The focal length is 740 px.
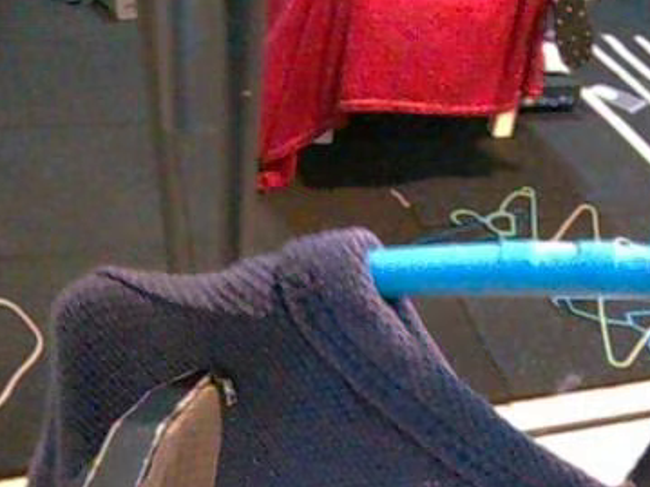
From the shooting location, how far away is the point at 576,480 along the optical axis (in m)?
0.104

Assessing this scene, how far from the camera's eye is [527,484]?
0.104 meters

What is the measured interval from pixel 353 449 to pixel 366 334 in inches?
0.78

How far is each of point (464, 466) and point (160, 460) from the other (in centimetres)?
4.6

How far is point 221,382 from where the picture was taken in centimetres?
11.2

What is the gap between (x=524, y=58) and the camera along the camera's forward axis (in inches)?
52.43

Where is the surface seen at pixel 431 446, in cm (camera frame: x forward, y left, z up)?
(10.6, -1.6, -3.0)

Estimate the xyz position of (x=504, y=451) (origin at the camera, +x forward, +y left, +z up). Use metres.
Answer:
(0.104, -0.026, -0.030)

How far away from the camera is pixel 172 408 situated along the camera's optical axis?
0.291 ft

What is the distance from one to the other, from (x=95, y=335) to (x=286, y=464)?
0.115 ft

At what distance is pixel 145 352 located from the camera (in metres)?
0.114

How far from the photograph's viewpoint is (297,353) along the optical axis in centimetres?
10.6

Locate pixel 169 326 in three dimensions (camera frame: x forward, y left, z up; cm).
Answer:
(11.1, 2.3, -1.2)

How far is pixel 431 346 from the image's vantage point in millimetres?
104

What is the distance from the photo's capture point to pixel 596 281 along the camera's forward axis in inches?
3.77
